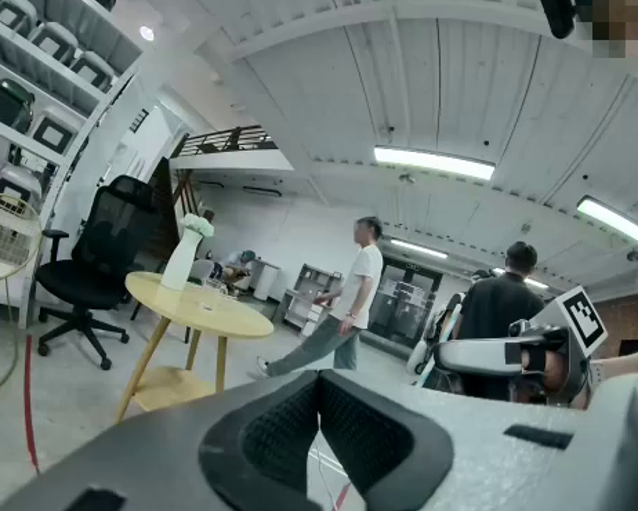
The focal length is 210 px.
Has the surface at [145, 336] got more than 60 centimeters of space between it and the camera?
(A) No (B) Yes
(B) Yes
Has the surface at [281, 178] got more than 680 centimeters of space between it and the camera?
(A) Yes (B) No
(B) No
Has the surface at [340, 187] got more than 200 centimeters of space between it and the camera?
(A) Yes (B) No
(A) Yes
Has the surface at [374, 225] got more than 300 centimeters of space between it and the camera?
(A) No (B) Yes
(A) No
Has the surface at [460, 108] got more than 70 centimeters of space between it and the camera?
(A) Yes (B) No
(A) Yes
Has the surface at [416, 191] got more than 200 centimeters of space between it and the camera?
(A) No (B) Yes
(B) Yes
